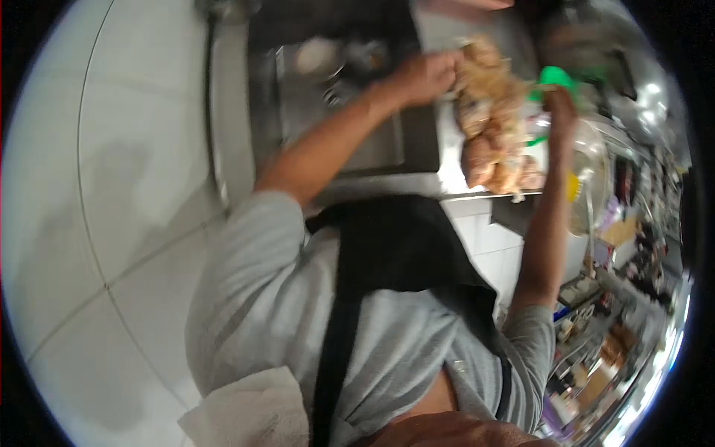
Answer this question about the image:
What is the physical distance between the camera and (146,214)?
1.000 feet

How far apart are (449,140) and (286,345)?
1.592ft

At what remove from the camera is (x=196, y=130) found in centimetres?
41.4

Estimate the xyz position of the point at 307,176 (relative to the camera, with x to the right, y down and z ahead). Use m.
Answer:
(-0.057, -0.069, 0.319)

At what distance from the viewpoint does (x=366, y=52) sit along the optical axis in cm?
52.1

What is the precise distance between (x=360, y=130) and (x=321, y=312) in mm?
251

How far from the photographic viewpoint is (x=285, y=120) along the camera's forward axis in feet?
2.295

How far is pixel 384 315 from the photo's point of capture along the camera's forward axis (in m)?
0.168

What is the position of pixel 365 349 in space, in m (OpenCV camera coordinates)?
(0.013, 0.088, 0.145)

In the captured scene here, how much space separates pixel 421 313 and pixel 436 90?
306 mm

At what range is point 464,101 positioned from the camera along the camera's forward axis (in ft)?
1.317

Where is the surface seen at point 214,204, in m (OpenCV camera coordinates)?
(-0.306, -0.047, 0.461)

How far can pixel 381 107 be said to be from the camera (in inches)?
11.52

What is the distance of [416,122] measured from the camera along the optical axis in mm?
706

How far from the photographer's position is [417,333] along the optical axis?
0.161m
